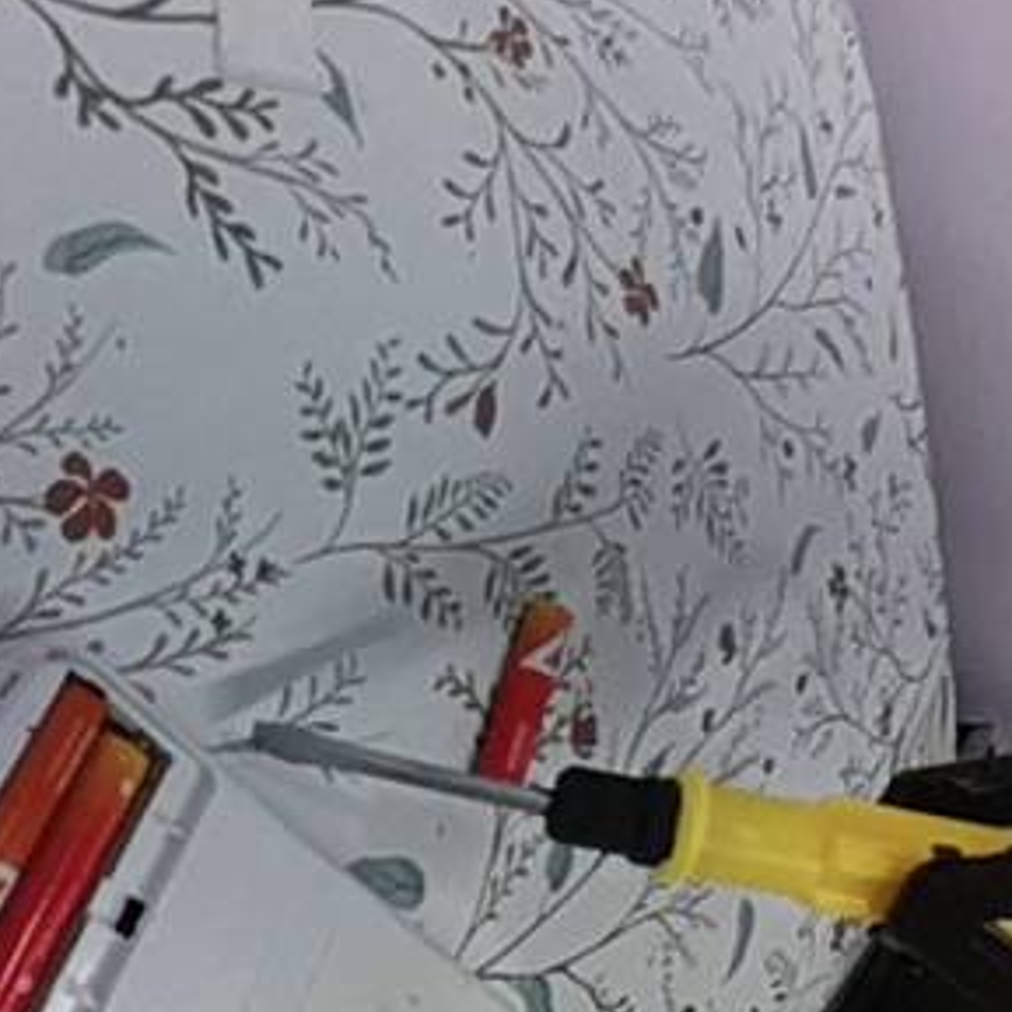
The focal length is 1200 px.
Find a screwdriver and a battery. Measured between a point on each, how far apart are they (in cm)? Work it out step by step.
Screwdriver: at (842, 856), depth ≈ 17.8 cm
Battery: at (26, 950), depth ≈ 14.1 cm
Difference in the image plane ≈ 11.5 cm
Depth difference = 17.8 - 14.1 = 3.7 cm
Total distance = √(difference in the image plane² + depth difference²) = √(11.5² + 3.7²) = 12.1 cm
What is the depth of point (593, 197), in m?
0.289
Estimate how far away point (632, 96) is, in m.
0.309
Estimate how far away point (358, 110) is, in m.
0.220
